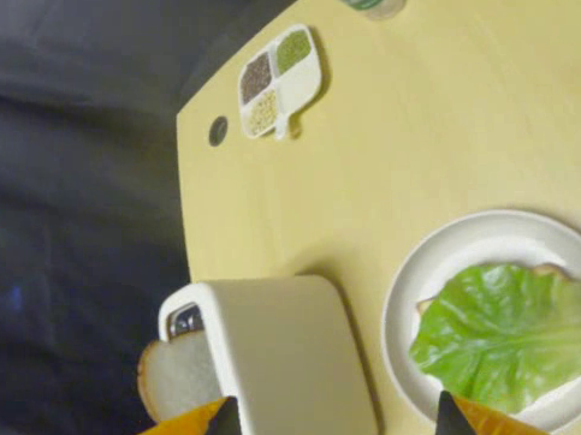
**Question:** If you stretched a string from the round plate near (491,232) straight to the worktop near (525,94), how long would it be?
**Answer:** 15.4 centimeters

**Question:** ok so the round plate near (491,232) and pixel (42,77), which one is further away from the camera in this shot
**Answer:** Pixel (42,77)

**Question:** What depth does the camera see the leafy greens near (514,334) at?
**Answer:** 26.5 centimeters

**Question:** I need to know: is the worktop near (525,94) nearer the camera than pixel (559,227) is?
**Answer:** No

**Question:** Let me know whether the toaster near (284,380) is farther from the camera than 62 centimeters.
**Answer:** No

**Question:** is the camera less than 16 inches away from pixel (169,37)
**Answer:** No

